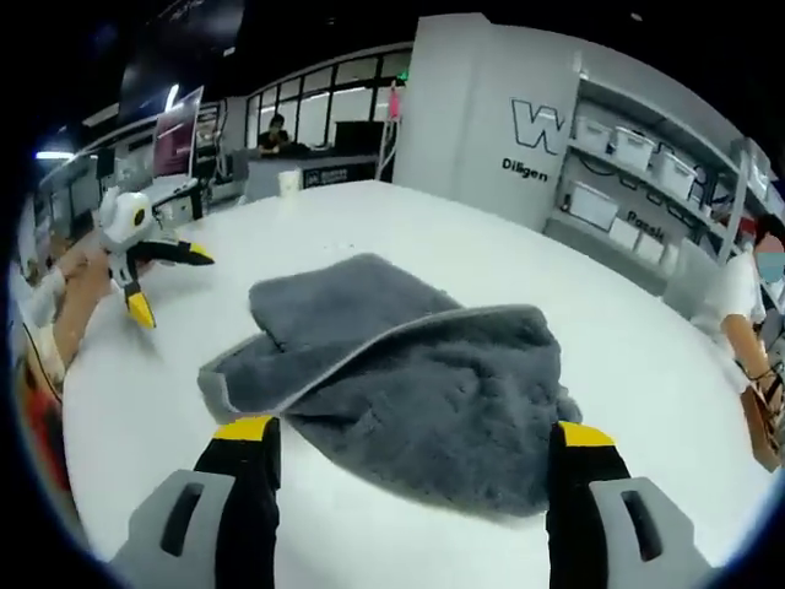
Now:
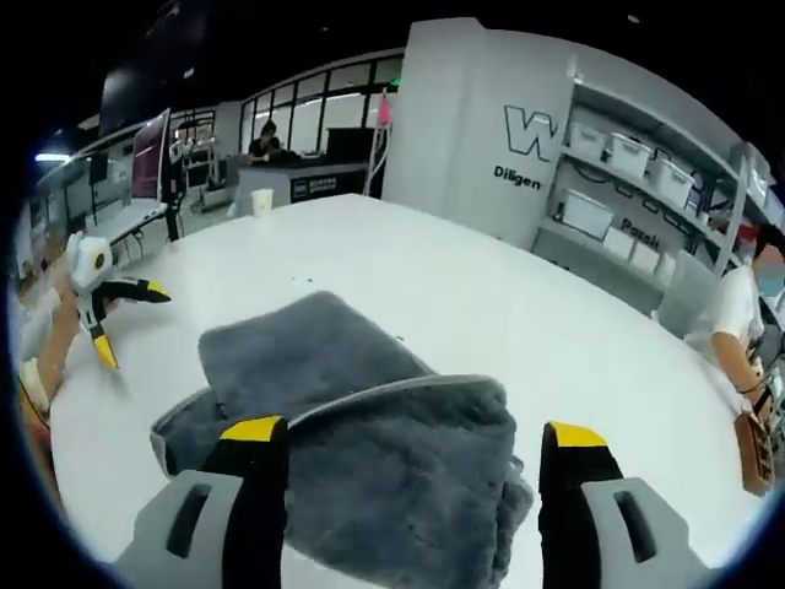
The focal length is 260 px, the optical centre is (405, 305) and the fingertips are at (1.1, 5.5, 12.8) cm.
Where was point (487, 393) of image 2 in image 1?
[534, 319]
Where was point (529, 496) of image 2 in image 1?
[578, 412]
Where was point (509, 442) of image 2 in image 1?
[557, 361]
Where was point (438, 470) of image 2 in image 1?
[502, 383]
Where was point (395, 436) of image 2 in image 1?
[458, 356]
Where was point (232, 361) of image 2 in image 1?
[289, 306]
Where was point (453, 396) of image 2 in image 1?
[505, 322]
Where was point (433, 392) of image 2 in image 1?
[488, 318]
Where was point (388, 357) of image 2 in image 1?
[436, 304]
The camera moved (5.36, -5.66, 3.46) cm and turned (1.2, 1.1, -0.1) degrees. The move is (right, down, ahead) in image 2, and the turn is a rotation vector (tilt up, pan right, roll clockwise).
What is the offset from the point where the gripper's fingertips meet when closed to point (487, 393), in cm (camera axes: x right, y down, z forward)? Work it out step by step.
Match in image 1: (534, 319)
Lens distortion: too large to triangulate
Depth ≈ 20.3 cm
Right of the camera ≈ 6.9 cm
Down from the camera ≈ 7.5 cm
From the fingertips = (right, down, depth) − fingertips = (6.9, 7.5, 20.3) − (1.1, 5.5, 12.8) = (5.8, 2.0, 7.5) cm
Between the fingers? no
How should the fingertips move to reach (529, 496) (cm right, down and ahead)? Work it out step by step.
Match in image 1: (578, 412)
Lens distortion: too large to triangulate
Depth ≈ 15.9 cm
Right of the camera ≈ 10.7 cm
Down from the camera ≈ 16.4 cm
From the fingertips = (right, down, depth) − fingertips = (10.7, 16.4, 15.9) − (1.1, 5.5, 12.8) = (9.6, 10.9, 3.1) cm
Between the fingers? no
